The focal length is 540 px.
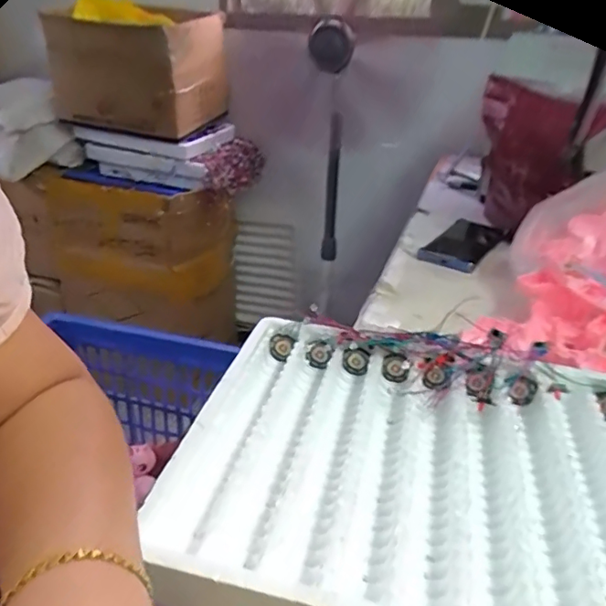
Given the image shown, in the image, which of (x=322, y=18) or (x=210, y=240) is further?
(x=210, y=240)

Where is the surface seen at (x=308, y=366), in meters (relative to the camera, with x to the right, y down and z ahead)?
(0.005, 0.055, 0.468)

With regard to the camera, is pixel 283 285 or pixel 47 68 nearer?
pixel 47 68

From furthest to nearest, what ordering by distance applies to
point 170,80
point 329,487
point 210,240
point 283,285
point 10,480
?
1. point 283,285
2. point 210,240
3. point 170,80
4. point 329,487
5. point 10,480

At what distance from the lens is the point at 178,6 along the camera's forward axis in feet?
4.270

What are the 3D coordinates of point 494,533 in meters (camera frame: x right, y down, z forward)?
(0.115, 0.139, 0.326)

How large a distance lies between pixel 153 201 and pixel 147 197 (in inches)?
0.67

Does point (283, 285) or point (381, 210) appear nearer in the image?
point (381, 210)

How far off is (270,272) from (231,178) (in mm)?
386

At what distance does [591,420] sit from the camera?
40.5cm

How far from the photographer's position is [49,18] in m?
1.217

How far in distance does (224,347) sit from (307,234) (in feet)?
1.750

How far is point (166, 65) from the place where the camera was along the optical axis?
46.98 inches

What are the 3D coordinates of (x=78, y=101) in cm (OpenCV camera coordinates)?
(-54.9, -49.1, 131.0)

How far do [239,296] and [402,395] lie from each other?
1.436 meters

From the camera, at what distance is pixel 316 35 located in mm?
1105

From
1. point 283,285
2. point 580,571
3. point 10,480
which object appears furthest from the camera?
point 283,285

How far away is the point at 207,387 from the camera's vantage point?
108.6cm

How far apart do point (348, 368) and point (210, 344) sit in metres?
0.651

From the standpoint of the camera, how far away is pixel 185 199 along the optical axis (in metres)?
1.305

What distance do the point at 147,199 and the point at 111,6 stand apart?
496 mm

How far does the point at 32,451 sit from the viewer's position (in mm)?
250

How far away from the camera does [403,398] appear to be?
0.406 meters
